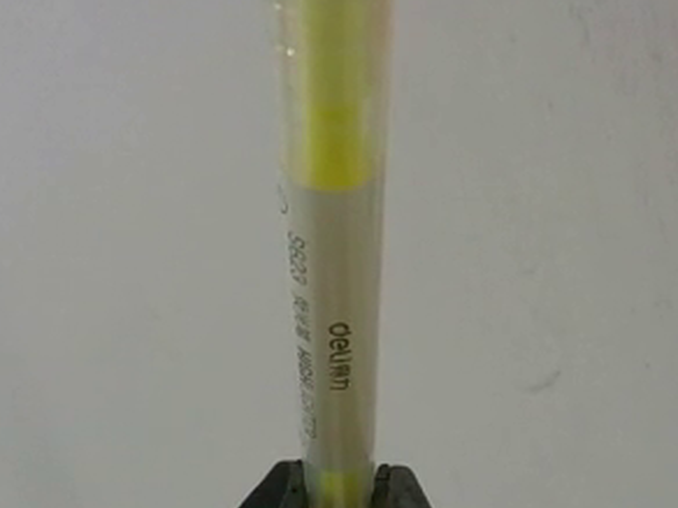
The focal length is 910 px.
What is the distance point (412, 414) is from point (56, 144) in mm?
289

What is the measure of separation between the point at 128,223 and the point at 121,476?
6.74 inches

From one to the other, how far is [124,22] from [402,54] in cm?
17.0

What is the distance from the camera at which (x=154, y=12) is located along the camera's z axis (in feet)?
1.883

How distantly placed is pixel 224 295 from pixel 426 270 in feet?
0.437

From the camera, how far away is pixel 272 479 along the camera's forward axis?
131mm

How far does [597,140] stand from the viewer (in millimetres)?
575

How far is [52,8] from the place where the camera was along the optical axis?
1.890 feet

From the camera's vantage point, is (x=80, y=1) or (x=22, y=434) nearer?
(x=80, y=1)

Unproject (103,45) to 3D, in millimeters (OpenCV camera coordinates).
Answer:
(-142, -124, 577)

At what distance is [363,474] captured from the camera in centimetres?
12.3

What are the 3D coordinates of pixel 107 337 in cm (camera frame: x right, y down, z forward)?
(-15.0, 5.5, 59.8)

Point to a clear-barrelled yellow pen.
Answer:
[326,165]

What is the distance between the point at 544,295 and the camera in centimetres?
59.5

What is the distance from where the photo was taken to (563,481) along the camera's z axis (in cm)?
61.3

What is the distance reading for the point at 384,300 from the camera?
0.612 m
